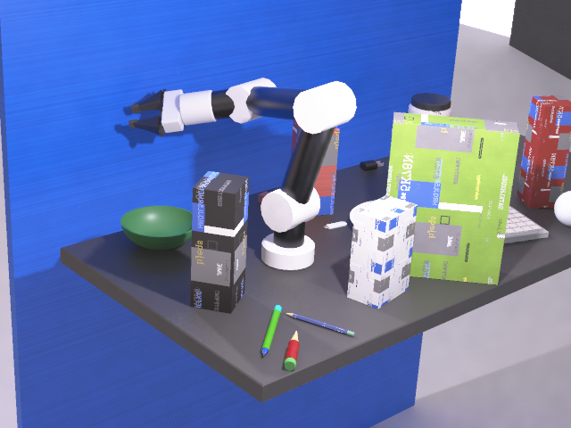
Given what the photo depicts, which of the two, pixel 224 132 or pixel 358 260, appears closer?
pixel 358 260

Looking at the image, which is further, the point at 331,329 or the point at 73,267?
the point at 73,267

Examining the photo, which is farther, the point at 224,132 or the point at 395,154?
the point at 224,132

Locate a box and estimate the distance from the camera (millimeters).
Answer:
[219, 241], 1619 millimeters

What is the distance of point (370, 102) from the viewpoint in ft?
8.142

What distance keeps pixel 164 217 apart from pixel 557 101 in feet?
2.551

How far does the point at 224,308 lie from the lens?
65.40 inches

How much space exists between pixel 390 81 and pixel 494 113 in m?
3.150

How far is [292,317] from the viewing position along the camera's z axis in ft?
5.448

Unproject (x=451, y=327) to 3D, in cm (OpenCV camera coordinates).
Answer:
(52.8, 36.3, 345.2)

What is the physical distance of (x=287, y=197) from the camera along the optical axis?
5.780 ft

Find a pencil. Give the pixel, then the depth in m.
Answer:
(321, 325), 1.635 m

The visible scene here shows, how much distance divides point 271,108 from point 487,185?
1.253ft

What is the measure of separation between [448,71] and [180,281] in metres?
1.141

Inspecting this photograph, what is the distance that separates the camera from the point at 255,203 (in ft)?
6.767

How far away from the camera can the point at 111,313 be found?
217.4cm

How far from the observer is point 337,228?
197.6 centimetres

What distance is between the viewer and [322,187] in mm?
2005

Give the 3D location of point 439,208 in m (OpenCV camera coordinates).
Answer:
(0.250, -0.009, 1.757)
